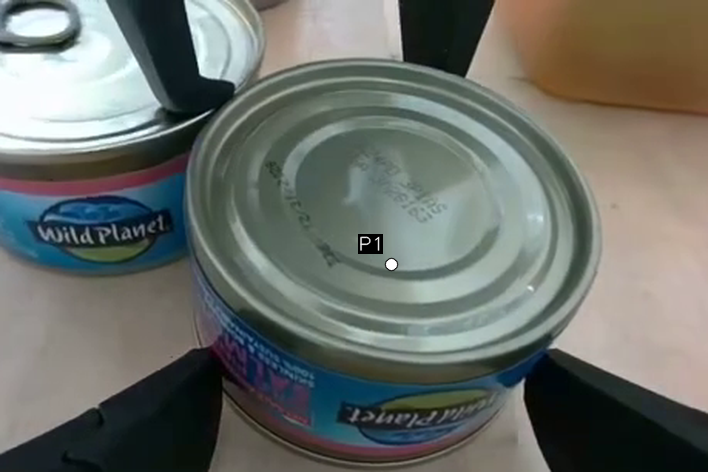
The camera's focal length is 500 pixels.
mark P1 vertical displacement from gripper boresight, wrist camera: 2.9 cm up
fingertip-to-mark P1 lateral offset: 0.1 cm right
